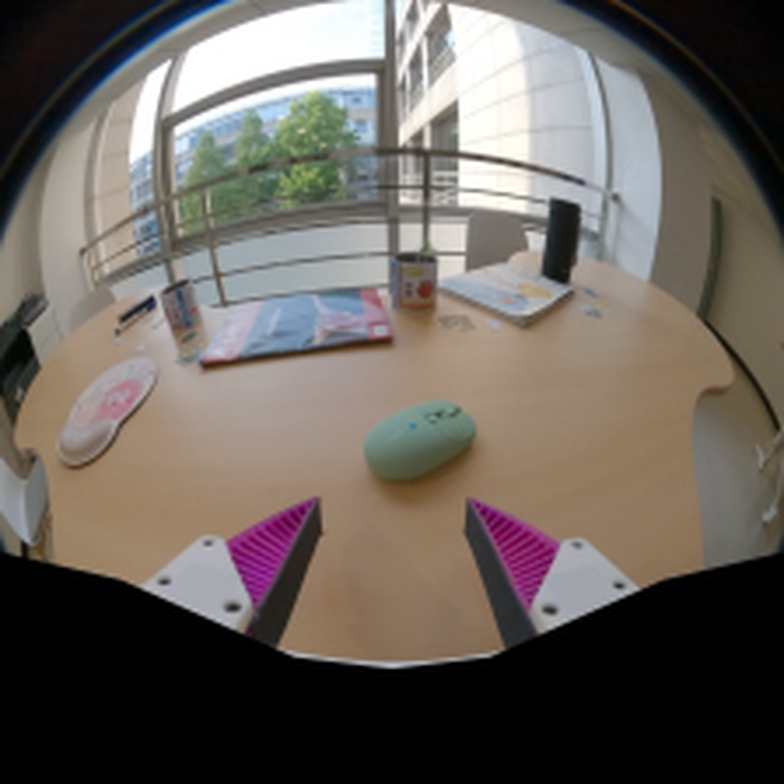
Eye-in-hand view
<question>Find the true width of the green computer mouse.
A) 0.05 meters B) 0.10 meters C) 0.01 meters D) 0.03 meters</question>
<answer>A)</answer>
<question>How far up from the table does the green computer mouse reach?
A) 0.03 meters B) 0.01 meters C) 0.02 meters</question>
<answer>A)</answer>
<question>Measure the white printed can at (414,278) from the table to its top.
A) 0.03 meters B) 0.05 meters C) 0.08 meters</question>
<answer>C)</answer>
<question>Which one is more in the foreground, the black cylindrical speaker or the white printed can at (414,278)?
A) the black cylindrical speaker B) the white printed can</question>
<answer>B)</answer>
